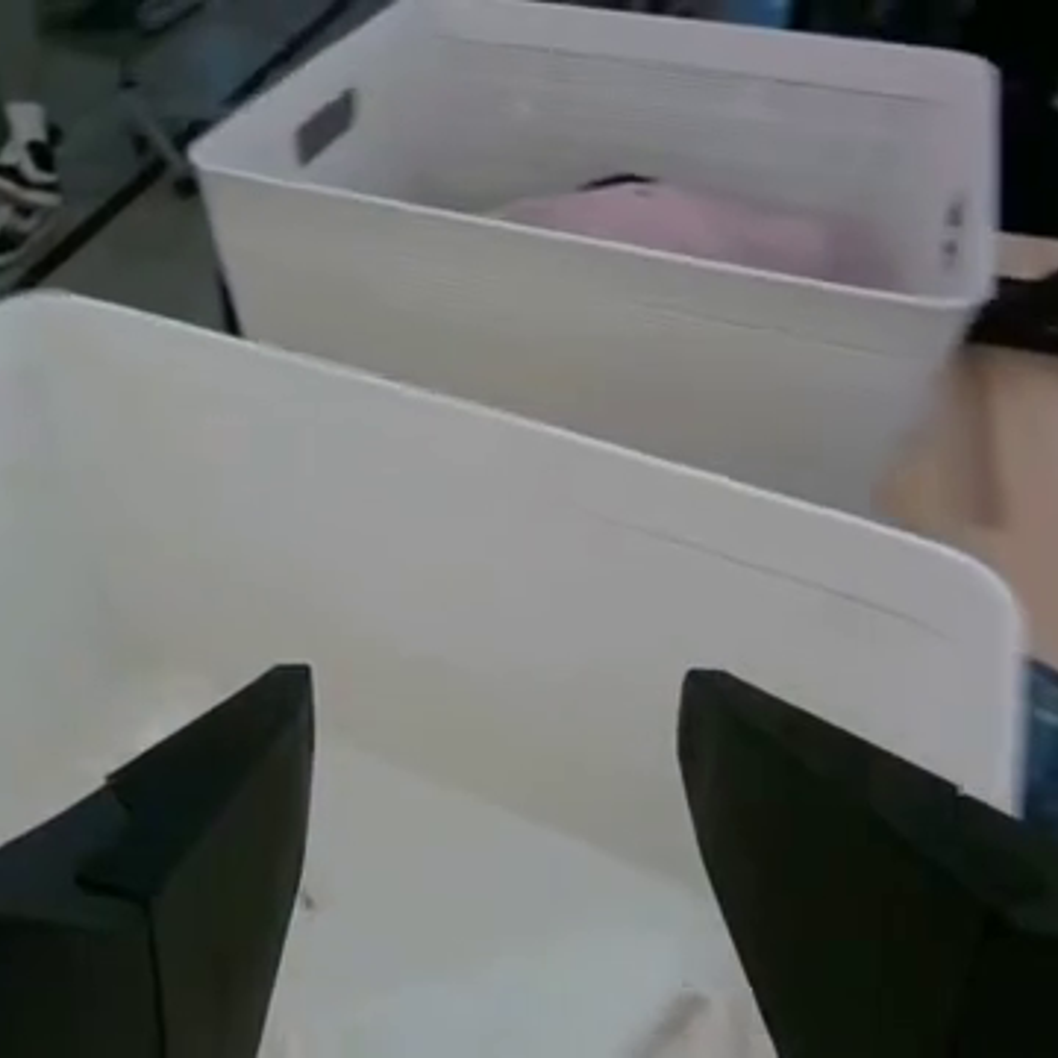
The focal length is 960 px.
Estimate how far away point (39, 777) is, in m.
0.455
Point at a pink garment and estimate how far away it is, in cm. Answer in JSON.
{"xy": [645, 216], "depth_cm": 52.7}
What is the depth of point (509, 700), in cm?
39.1
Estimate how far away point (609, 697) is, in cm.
36.0
